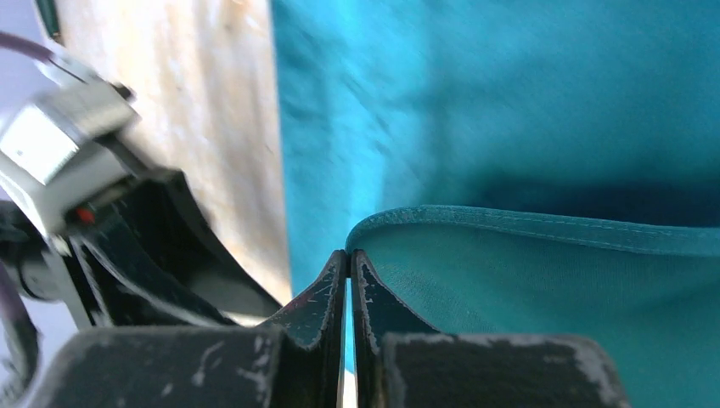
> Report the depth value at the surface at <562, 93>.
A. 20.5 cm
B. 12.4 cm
B
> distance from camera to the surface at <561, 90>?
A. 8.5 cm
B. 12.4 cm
B
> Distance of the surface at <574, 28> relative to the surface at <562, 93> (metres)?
0.020 m
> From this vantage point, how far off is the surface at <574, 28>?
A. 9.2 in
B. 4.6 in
B
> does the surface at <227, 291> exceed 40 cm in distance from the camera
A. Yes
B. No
B
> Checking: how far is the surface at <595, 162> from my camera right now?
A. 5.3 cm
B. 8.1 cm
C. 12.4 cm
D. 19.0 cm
C
